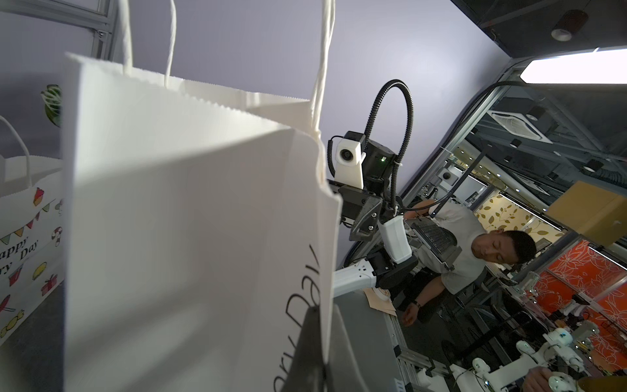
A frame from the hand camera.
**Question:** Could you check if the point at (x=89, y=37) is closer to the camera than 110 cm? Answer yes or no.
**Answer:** yes

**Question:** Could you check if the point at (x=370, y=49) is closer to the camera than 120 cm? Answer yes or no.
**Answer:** yes

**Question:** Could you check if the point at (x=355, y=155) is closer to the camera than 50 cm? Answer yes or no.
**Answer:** yes

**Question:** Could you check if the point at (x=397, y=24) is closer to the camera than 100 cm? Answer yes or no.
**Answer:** yes

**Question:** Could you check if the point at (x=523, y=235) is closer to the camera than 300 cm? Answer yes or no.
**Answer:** yes

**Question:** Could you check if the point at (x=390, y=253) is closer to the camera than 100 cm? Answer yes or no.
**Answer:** yes

